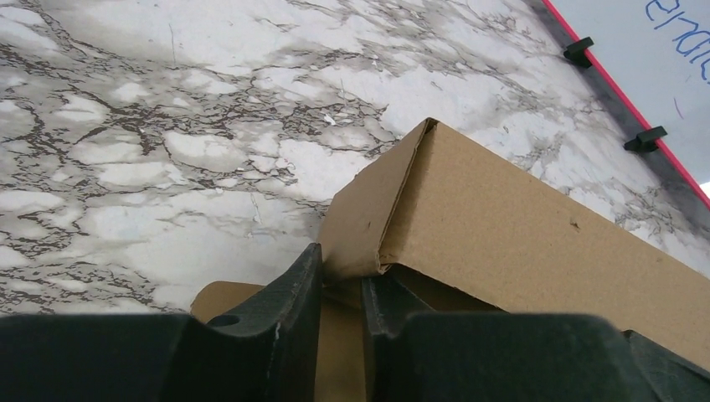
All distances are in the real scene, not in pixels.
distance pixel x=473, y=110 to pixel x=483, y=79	61 mm
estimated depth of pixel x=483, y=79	363 mm
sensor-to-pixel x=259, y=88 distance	224 mm
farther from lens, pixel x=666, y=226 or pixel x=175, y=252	Pixel x=666, y=226
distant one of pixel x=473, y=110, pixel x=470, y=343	Pixel x=473, y=110
